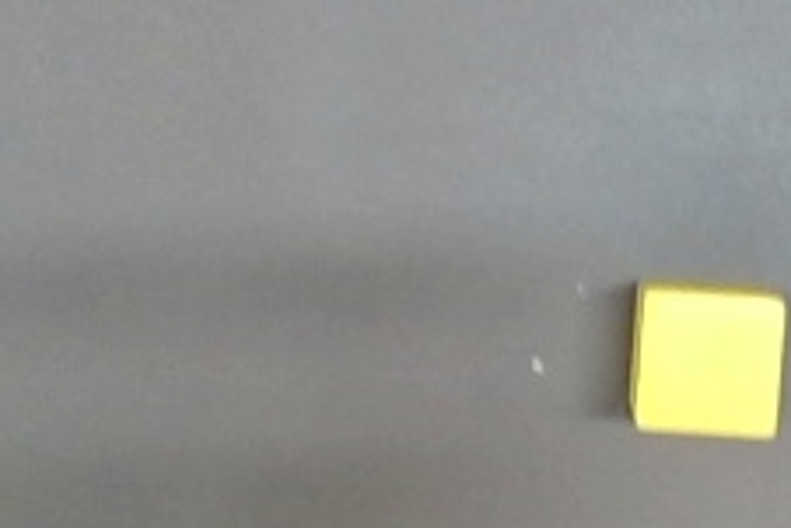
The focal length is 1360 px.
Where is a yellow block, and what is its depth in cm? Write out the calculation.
Pixel: (708, 361)
Edges: (632, 357), (782, 367)
Span in the image = sqrt((782 - 632)**2 + (367 - 357)**2) = 150 px
True span ~ 5.2 cm
Distance from the camera = focal length * true span / span in the image = 1360 * 5.2 / 150 = 47.1 cm
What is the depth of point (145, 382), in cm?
51.9
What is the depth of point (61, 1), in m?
0.506
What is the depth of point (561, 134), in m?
0.510
